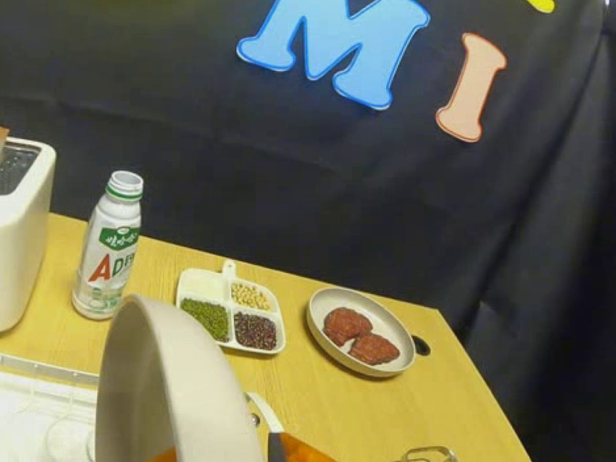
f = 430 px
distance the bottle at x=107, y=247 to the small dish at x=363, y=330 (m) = 0.39
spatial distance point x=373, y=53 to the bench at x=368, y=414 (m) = 0.76
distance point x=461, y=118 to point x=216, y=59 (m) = 0.59
